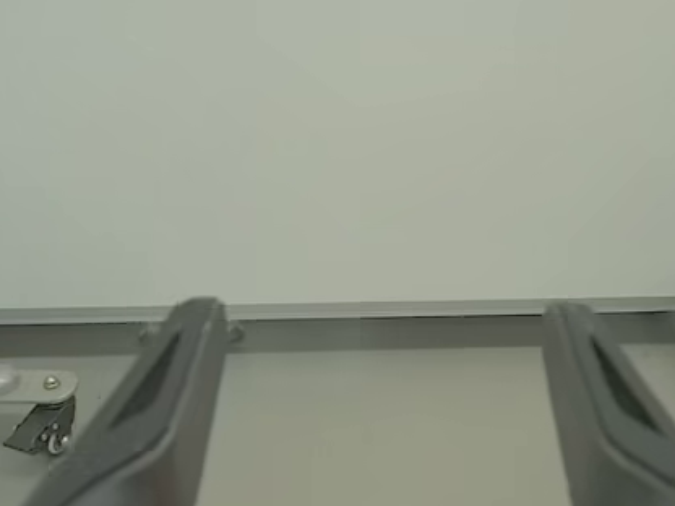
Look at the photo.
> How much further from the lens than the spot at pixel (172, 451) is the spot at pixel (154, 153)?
roughly 704 mm
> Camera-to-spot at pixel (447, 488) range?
roughly 740 mm
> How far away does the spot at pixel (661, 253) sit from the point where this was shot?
roughly 864 mm
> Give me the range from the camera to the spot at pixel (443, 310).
roughly 887 mm
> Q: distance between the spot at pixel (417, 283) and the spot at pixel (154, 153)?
roughly 309 mm
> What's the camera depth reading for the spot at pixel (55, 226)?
roughly 820 mm
